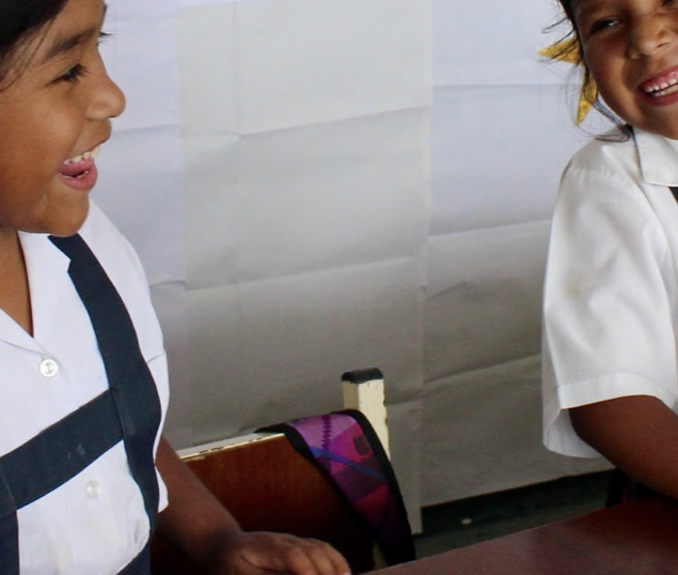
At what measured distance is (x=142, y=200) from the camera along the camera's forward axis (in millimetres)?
2302

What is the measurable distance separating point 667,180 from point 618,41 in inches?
6.3

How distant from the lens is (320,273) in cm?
250

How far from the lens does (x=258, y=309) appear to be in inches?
97.1

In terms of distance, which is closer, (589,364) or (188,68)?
(589,364)

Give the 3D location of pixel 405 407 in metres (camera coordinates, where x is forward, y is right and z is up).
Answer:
(2.64, 0.11, -0.19)

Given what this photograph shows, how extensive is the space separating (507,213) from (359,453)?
3.98 ft

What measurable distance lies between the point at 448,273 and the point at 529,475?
0.44m

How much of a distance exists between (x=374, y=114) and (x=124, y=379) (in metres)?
1.23

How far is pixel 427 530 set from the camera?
2737 mm

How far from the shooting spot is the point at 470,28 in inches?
98.1

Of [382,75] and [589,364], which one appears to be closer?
[589,364]

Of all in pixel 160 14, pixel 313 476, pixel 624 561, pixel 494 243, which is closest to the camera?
pixel 624 561

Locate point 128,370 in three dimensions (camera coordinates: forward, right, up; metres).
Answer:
(1.31, -0.17, -0.07)

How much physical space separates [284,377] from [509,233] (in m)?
0.45

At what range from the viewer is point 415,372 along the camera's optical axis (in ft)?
8.63

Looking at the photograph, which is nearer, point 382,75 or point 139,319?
point 139,319

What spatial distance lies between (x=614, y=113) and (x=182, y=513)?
1.99ft

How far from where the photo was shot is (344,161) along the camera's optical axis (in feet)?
8.07

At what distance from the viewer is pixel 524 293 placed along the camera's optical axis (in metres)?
2.71

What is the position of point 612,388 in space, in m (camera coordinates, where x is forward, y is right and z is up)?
(1.44, 0.24, -0.09)

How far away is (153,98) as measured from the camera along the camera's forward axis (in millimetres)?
2261

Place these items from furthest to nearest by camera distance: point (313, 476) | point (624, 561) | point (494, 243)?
point (494, 243), point (313, 476), point (624, 561)
